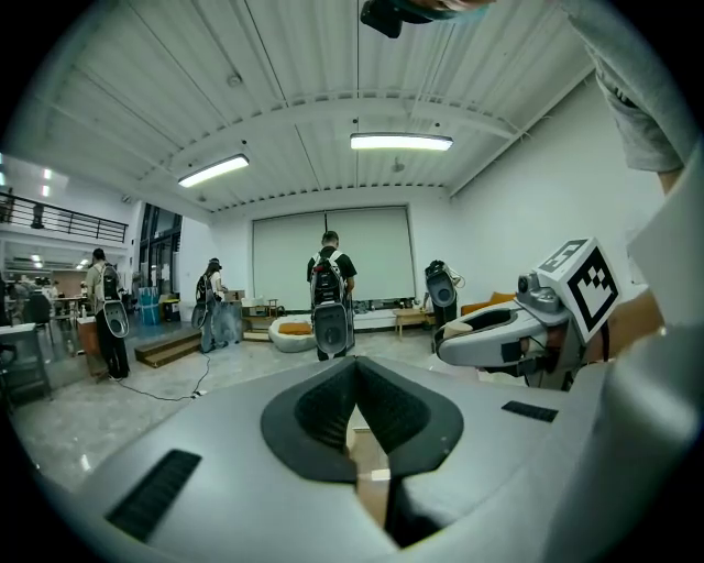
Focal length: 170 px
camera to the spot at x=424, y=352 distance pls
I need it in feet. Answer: 7.2 feet
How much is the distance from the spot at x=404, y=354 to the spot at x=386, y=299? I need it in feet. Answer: 5.0 feet
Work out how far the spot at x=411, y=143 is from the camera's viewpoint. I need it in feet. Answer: 5.2 feet
